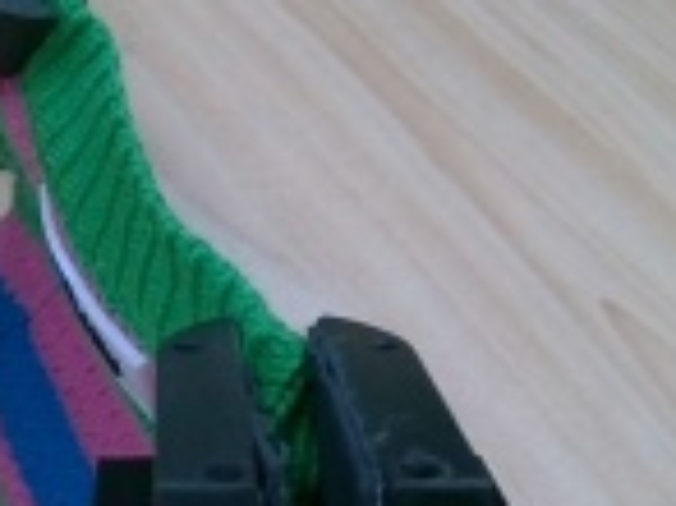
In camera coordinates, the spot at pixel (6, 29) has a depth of 144 mm.
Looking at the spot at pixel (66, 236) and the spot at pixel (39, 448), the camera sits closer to the spot at pixel (66, 236).
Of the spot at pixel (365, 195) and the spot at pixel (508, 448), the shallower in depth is the spot at pixel (508, 448).
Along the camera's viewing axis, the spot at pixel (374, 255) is 255 mm out.
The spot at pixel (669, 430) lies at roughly 233 mm from the camera.
